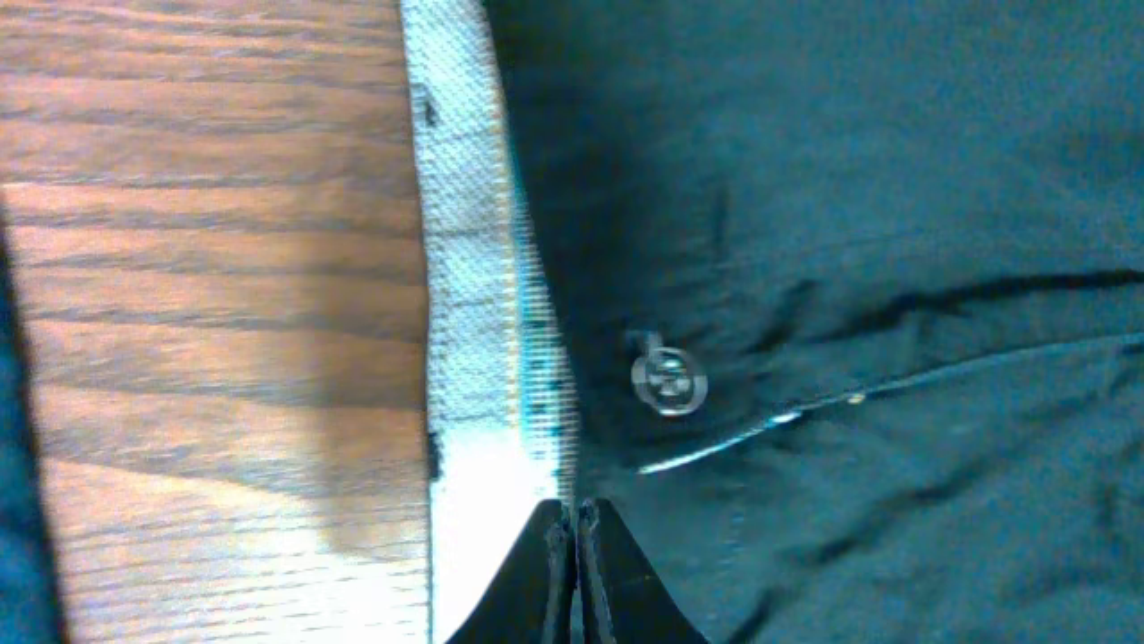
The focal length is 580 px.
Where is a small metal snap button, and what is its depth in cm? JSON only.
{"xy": [669, 381], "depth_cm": 13.2}
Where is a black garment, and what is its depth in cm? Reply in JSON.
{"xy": [832, 176], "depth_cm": 14.4}
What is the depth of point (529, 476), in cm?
12.8
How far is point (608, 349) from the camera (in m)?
0.13
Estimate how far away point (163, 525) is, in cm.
12.0
